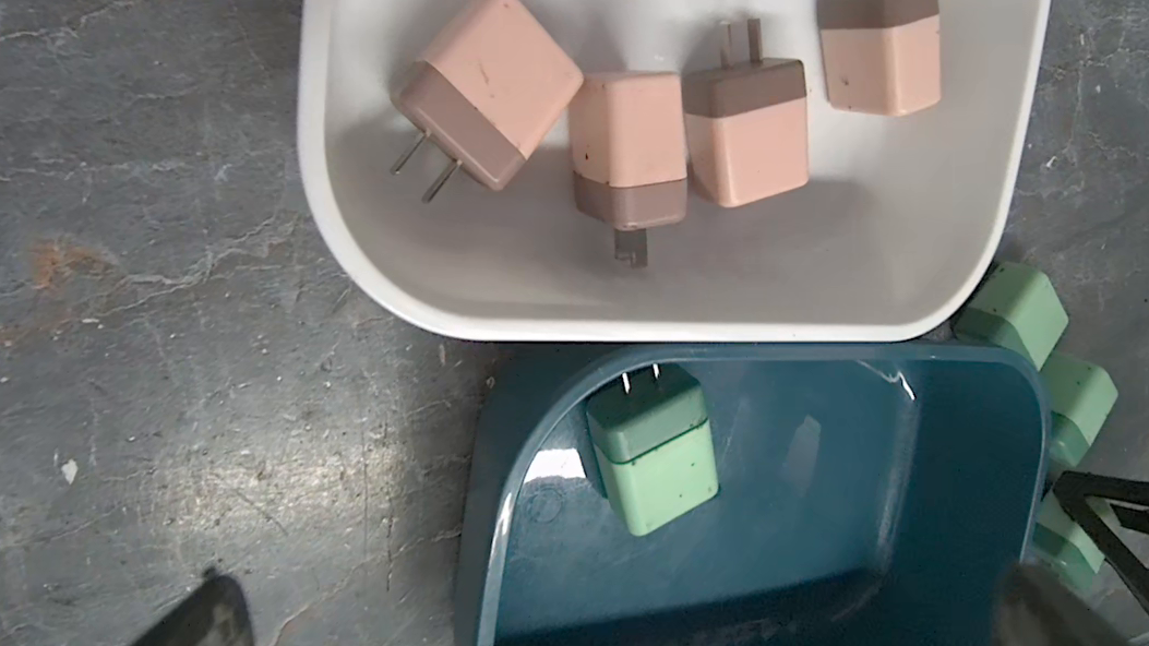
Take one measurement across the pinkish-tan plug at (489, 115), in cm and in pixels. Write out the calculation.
Real size ≈ 4.2 cm
Edges: (420, 56), (532, 152)
Apparent size = √((532 - 420)² + (152 - 56)²) = 148 px
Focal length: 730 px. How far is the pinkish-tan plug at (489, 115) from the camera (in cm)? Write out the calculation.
Distance from the camera = focal length · real size / apparent size = 730 · 4.2 / 148 = 20.7 cm
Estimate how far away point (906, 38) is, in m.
0.271
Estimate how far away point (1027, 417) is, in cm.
30.6
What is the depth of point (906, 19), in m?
0.270
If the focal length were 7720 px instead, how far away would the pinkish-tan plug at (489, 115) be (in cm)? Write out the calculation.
Distance from the camera = focal length · real size / apparent size = 7720 · 4.2 / 148 = 219.1 cm
